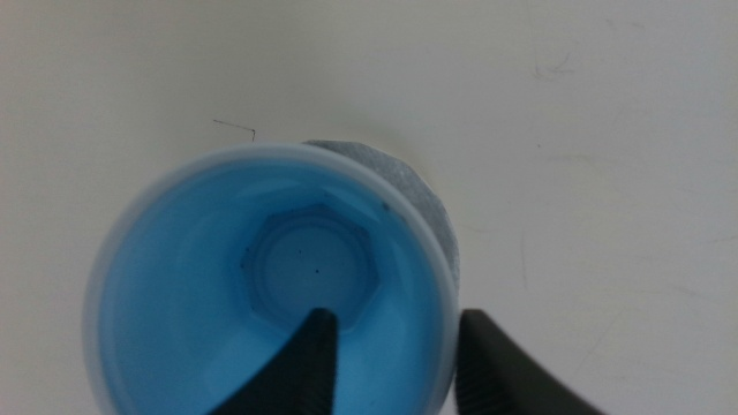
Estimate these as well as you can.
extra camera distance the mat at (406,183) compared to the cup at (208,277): 34mm
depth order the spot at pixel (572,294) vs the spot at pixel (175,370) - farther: the spot at pixel (572,294)
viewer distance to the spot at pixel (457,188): 174mm
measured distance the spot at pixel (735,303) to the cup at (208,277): 172mm
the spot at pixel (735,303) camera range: 177mm
